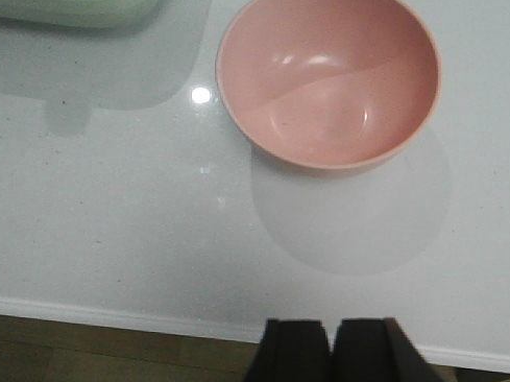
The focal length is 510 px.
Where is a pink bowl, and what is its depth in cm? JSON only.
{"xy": [329, 73], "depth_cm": 35.6}
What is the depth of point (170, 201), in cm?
33.5
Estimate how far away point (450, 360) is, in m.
0.31
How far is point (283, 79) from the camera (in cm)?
35.6
